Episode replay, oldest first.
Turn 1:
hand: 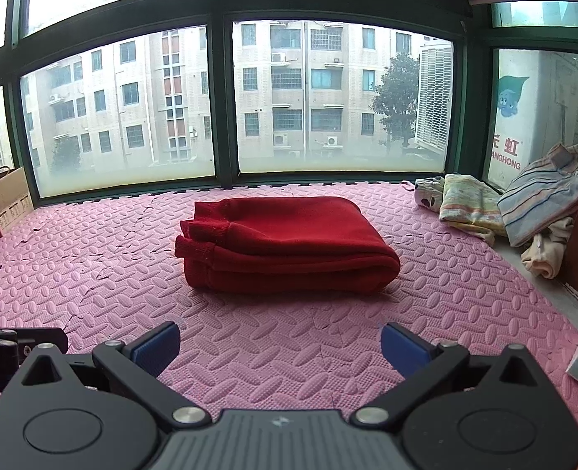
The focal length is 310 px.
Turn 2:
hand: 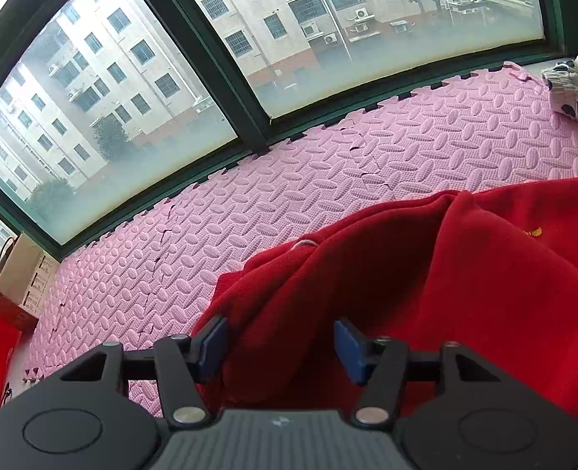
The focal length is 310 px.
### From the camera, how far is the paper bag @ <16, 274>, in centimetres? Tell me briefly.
Roughly 48.0 centimetres from the viewpoint.

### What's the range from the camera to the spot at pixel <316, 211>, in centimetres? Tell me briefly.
Looks like 31.4 centimetres.

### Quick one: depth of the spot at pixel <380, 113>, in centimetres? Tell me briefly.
It's 38.7 centimetres away.

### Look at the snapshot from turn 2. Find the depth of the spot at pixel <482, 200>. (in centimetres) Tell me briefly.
That's 21.2 centimetres.

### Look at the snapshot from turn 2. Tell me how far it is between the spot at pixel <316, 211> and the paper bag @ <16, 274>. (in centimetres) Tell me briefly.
About 64.9 centimetres, straight-line.

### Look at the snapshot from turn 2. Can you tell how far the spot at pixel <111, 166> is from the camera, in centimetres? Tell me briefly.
Looks like 51.2 centimetres.

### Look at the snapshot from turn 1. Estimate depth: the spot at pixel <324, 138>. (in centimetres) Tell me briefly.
72.3 centimetres.

